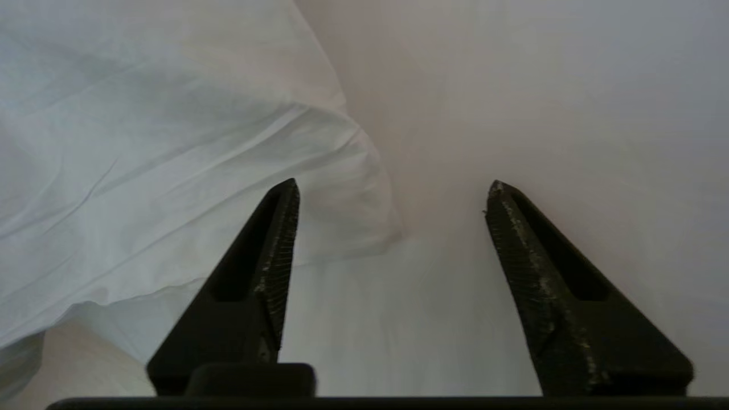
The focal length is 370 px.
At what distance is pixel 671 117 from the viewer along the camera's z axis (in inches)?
4.20

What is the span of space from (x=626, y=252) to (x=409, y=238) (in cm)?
7.2

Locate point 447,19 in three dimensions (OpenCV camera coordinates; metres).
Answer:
(0.032, -0.074, 0.144)

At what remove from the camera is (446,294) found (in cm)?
13.8

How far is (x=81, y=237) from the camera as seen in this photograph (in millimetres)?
162

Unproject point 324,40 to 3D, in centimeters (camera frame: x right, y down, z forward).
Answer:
(-2.0, -7.9, 17.5)

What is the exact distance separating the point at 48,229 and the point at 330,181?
0.426 feet

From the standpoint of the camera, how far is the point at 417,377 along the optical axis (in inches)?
5.64

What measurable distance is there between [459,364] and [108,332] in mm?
262

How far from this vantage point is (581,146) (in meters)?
0.118

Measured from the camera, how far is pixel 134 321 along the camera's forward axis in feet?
0.805

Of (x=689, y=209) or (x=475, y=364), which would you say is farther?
(x=475, y=364)

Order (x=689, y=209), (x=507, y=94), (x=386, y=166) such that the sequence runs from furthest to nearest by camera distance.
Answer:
(x=386, y=166) > (x=507, y=94) > (x=689, y=209)

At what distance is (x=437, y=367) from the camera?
0.140 meters

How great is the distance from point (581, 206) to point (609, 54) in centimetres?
4.9

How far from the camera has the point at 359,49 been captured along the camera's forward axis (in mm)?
165

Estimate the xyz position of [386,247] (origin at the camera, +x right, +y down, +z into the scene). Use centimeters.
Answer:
(0.8, 1.7, 15.2)

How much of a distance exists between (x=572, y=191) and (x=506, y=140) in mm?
28

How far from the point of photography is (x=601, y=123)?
0.379ft

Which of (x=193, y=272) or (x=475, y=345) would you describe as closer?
(x=475, y=345)

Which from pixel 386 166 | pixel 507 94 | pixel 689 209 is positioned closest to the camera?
pixel 689 209
